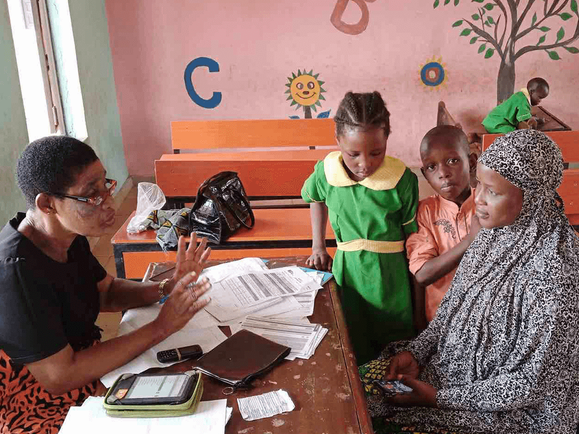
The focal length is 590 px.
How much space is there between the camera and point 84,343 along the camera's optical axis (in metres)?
1.78

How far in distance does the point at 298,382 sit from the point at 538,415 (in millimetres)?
637

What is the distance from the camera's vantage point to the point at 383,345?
2.16m

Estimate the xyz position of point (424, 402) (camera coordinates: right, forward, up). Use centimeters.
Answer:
(38, 162, -52)

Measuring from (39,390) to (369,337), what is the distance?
44.3 inches

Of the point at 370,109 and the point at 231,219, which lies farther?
the point at 231,219

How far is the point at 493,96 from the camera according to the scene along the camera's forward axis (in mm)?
6381

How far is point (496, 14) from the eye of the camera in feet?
20.3

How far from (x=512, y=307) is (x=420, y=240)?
59 cm

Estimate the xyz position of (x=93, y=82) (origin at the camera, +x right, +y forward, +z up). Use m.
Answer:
(-1.74, 5.43, 1.19)

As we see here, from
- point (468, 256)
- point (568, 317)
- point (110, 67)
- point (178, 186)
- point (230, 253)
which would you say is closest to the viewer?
point (568, 317)

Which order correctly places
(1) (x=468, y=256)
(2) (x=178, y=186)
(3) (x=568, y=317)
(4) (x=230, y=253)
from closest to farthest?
(3) (x=568, y=317)
(1) (x=468, y=256)
(4) (x=230, y=253)
(2) (x=178, y=186)

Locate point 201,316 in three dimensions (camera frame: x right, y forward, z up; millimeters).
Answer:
(-263, 1778, -299)

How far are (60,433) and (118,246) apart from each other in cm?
186

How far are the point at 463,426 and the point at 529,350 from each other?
11.5 inches

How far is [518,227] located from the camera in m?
1.52

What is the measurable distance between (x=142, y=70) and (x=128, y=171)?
1072mm

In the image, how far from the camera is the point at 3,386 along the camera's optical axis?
1.62m

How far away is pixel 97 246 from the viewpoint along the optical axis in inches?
179

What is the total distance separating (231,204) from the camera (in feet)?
10.1

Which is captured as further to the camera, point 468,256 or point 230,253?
point 230,253

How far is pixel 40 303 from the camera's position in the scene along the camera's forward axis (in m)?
1.50

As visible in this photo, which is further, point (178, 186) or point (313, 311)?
point (178, 186)
